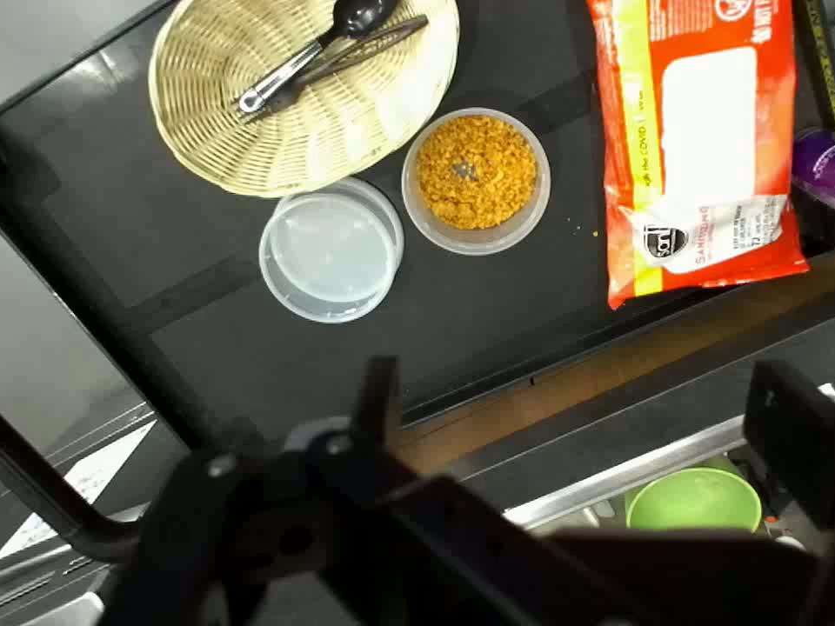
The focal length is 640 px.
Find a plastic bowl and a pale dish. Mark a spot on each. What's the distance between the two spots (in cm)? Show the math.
Plastic bowl: at (475, 244), depth ~ 53.2 cm
Pale dish: at (333, 251), depth ~ 56.7 cm
Gap in the image plane ~ 12.5 cm
Depth gap = 56.7 - 53.2 = 3.5 cm
Straight-line distance = sqrt(gap in the image plane**2 + depth gap**2) = sqrt(12.5**2 + 3.5**2) = 13.0 cm
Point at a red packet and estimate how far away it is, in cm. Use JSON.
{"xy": [706, 148], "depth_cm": 46.8}
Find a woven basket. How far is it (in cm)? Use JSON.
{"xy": [354, 130], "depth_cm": 50.7}
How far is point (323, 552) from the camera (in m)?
0.11
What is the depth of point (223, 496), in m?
0.10
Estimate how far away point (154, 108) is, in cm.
46.3
